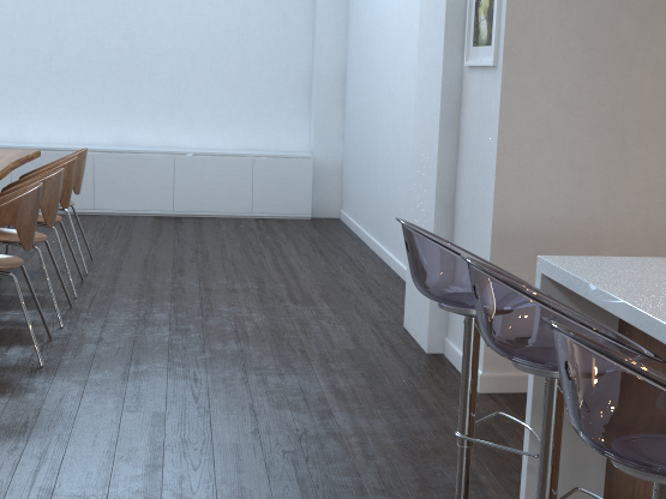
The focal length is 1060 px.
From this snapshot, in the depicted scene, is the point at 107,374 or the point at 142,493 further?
the point at 107,374

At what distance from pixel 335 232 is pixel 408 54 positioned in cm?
252

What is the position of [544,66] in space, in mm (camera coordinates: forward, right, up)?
(4652, 929, 805)

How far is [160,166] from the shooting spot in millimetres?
10169

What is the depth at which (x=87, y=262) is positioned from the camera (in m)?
7.75

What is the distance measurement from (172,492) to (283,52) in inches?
296

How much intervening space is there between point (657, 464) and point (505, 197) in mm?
3130

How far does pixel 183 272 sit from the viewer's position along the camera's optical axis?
748cm

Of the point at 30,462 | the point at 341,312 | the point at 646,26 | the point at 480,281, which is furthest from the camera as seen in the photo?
the point at 341,312

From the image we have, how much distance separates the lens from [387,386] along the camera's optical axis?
491 cm

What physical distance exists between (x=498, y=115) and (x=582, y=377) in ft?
10.1

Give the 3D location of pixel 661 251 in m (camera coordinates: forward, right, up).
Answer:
(4.87, 1.53, -0.01)

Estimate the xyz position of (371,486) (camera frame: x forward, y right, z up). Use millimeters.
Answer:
(3705, 135, -829)

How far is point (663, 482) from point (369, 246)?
7.21 meters

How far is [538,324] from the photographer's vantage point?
224 centimetres

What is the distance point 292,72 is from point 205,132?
104 centimetres

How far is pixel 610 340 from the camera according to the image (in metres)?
2.21

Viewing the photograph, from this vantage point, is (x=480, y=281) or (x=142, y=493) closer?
(x=480, y=281)

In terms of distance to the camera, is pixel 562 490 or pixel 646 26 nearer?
pixel 562 490

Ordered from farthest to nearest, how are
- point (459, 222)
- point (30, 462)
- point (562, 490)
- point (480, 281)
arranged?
1. point (459, 222)
2. point (30, 462)
3. point (562, 490)
4. point (480, 281)

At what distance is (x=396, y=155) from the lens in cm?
791

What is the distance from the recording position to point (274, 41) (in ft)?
34.7

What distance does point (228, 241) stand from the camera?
891 centimetres
